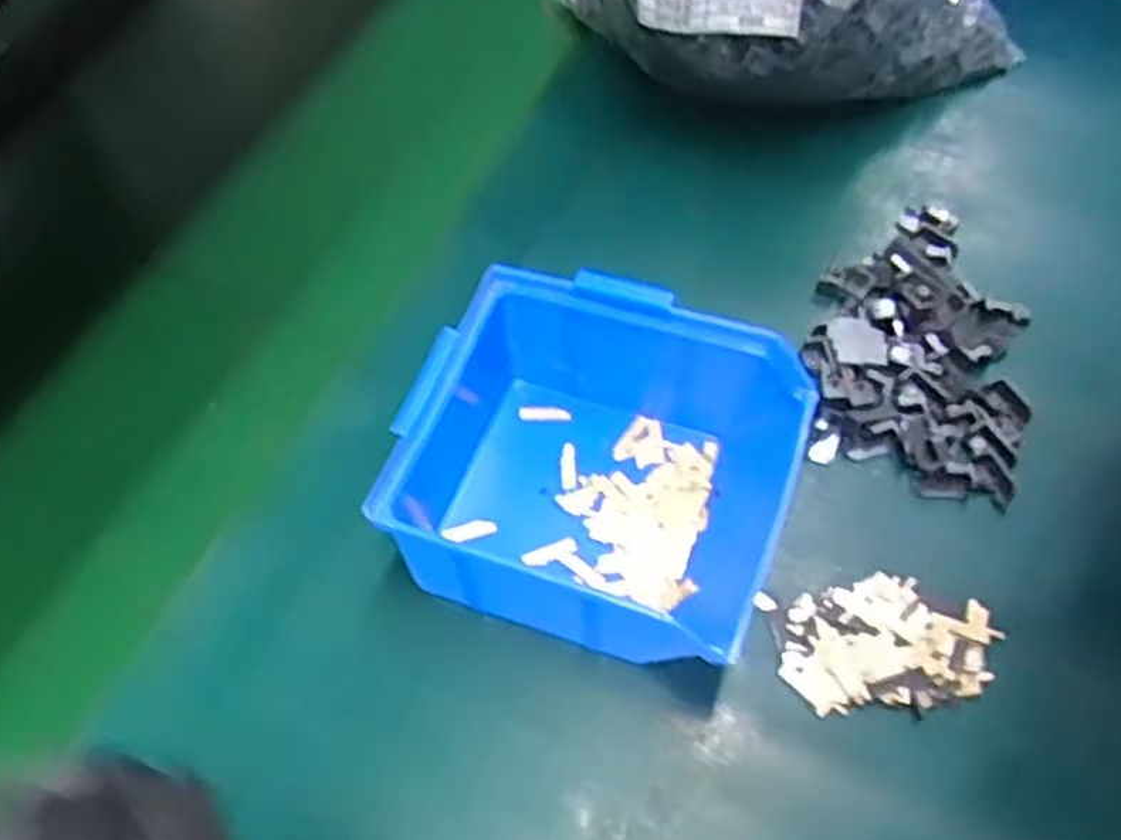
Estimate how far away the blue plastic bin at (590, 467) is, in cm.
37.2
